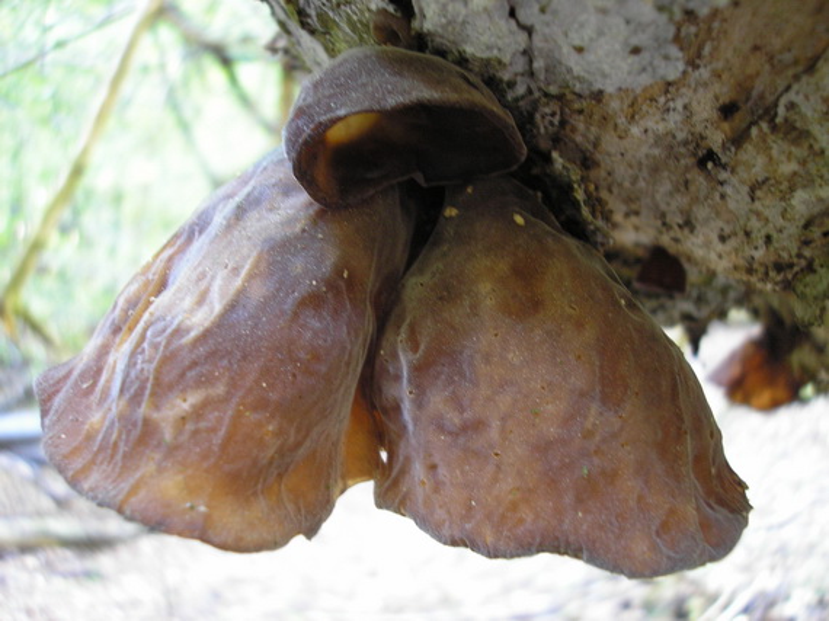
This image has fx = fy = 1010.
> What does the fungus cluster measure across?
~77 millimetres.
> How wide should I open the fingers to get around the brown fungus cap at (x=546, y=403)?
~52 millimetres.
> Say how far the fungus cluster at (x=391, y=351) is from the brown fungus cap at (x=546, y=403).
~23 millimetres.
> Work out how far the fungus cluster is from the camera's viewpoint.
~137 millimetres.
